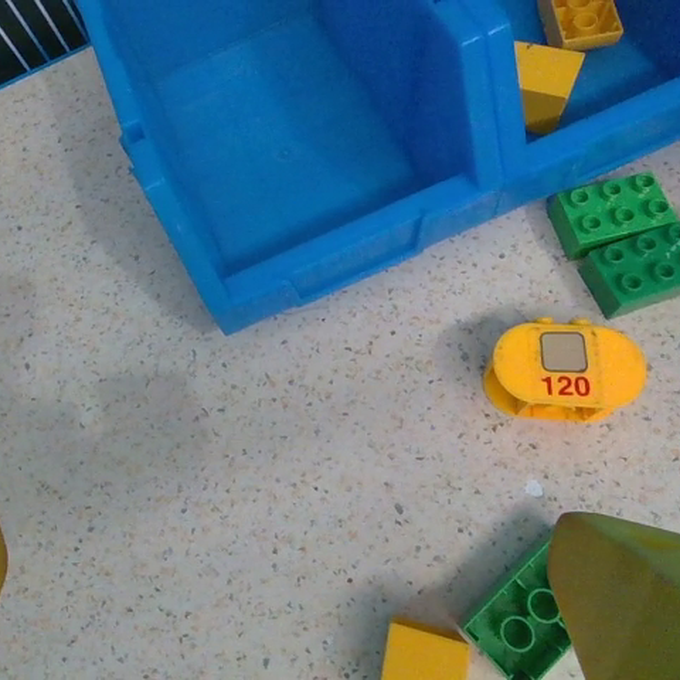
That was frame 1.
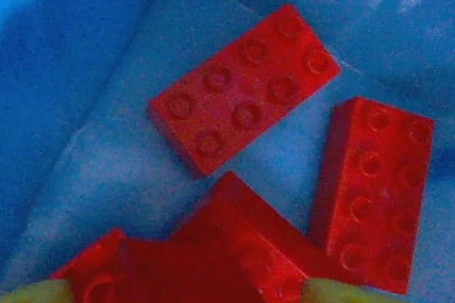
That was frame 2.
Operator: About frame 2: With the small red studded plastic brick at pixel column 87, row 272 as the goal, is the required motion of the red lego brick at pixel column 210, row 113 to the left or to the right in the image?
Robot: left
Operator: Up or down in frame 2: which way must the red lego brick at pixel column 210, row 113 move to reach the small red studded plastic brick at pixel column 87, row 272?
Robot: down
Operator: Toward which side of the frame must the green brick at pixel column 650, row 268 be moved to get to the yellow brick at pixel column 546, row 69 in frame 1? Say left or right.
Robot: left
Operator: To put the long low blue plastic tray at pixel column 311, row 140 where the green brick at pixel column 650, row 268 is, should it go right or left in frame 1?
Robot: right
